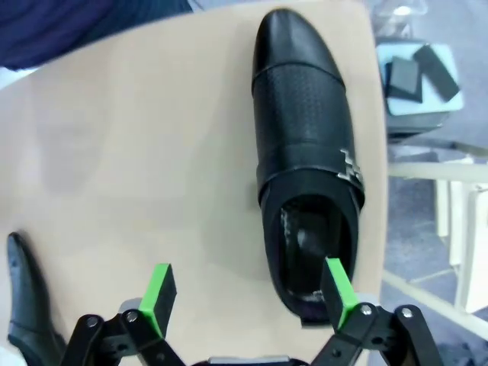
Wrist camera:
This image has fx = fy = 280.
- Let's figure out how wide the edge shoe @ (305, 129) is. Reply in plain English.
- Edge to edge, the edge shoe @ (305, 129) spans 0.074 m.
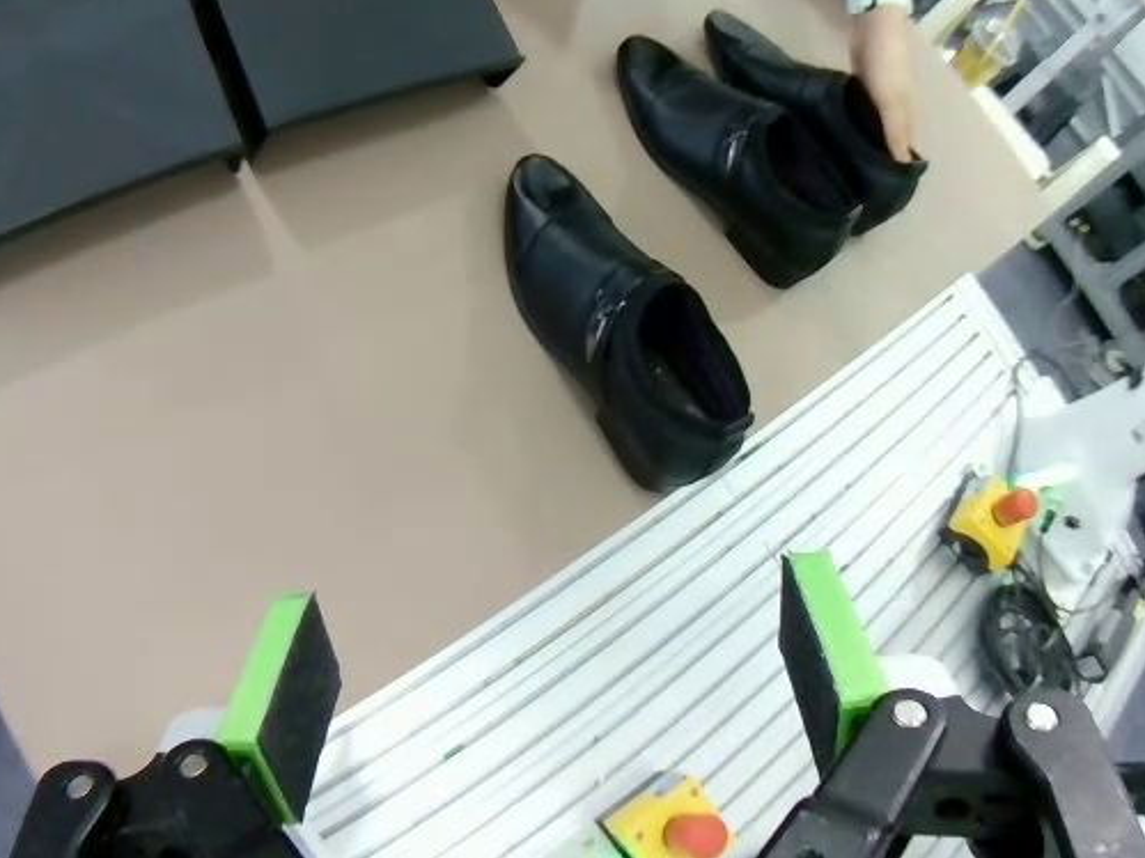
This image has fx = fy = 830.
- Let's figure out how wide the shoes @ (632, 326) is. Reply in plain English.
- Edge to edge, the shoes @ (632, 326) spans 0.105 m.
